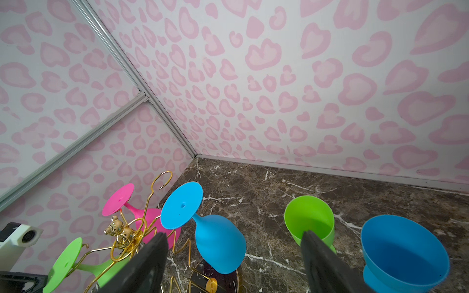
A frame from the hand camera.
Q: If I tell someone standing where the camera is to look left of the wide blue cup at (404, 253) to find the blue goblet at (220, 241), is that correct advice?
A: yes
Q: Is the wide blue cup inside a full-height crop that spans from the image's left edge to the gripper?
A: no
